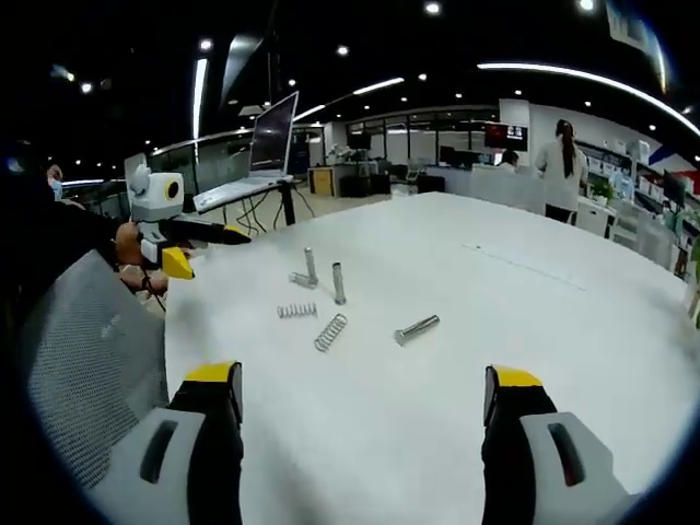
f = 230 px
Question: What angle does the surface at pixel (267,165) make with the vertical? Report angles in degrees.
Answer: 11 deg

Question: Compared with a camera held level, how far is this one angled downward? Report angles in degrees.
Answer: 25 deg

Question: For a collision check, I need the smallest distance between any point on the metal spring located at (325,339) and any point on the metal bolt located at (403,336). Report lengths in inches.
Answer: 2.5 inches

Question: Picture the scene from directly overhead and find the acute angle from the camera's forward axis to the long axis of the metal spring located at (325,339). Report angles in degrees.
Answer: 31 deg

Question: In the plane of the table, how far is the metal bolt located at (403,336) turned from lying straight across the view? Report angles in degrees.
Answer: 20 deg

